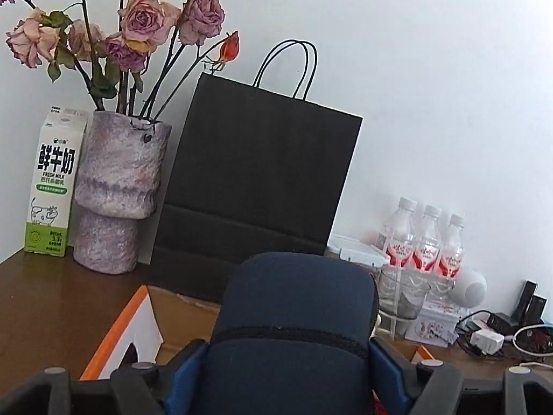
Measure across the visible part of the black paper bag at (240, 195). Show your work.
True span ~ 25.0 cm
Opposite edges: (171, 176), (332, 222)
Apparent span = sqrt((332 - 171)**2 + (222 - 176)**2) = 167 px
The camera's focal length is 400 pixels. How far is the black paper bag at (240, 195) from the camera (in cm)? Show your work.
Depth = focal length * true span / apparent span = 400 * 25.0 / 167 = 59.9 cm
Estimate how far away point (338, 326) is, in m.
0.135
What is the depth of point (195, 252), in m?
0.587
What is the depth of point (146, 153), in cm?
54.3
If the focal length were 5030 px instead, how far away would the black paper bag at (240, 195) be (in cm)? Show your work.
Depth = focal length * true span / apparent span = 5030 * 25.0 / 167 = 753.0 cm
